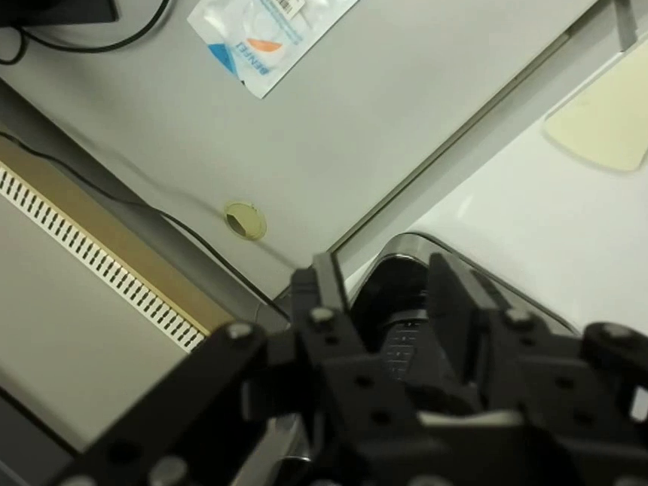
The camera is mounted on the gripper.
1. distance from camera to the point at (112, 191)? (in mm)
1000 mm
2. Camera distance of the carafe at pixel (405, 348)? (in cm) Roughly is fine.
49 cm
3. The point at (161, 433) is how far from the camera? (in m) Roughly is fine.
0.09 m
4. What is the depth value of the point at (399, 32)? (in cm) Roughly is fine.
67 cm
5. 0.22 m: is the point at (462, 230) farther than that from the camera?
yes
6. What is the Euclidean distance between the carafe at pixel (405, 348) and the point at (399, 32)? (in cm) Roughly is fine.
39 cm
